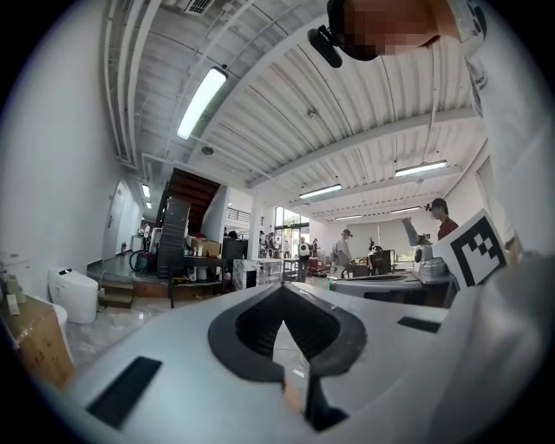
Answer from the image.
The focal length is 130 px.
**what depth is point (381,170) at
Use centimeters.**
Approx. 245.3cm.

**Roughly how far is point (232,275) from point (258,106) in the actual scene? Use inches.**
Approx. 124.7in.

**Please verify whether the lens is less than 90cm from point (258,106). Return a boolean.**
False

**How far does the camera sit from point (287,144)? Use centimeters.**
Approx. 208.9cm.

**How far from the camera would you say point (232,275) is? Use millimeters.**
Approx. 2750mm.

